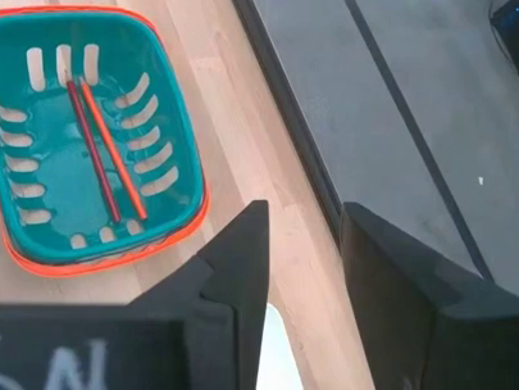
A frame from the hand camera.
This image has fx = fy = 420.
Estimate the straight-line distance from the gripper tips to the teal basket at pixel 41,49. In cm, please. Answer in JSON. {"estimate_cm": 38.6}
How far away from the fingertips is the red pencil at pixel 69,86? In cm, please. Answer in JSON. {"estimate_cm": 41.2}
